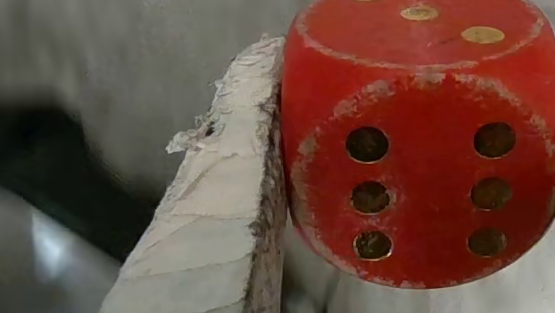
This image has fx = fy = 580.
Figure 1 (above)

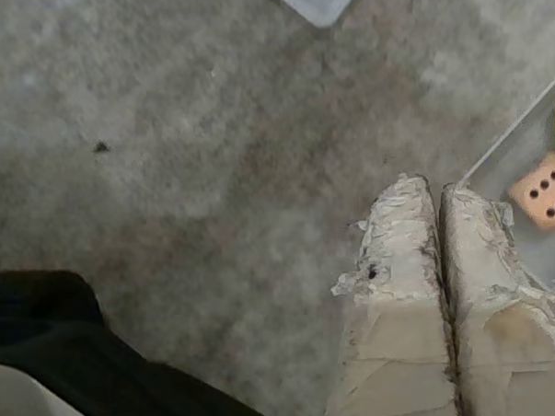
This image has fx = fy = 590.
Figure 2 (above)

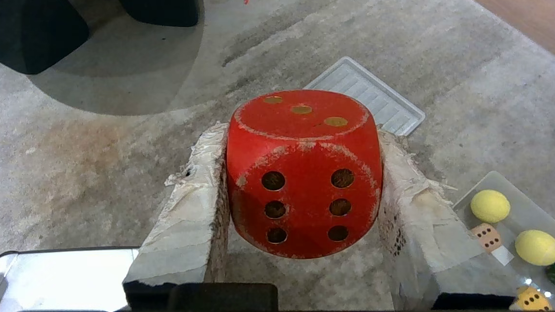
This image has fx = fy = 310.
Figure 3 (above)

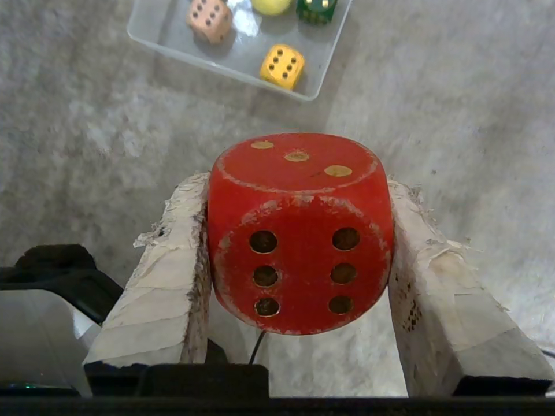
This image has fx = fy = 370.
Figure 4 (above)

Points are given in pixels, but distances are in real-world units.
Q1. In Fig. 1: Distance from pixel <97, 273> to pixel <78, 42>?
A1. approximately 28.7 centimetres

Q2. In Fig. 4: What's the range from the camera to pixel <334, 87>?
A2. approximately 54.2 centimetres

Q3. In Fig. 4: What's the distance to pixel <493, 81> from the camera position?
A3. approximately 54.2 centimetres

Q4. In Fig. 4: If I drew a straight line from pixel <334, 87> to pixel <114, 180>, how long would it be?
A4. approximately 35.6 centimetres

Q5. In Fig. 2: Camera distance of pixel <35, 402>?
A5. approximately 33.2 centimetres

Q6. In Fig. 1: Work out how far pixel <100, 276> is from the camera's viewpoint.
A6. approximately 34.5 centimetres

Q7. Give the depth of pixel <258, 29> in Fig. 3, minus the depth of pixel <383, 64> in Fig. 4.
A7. 36.9 centimetres

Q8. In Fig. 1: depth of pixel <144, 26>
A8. approximately 54.3 centimetres

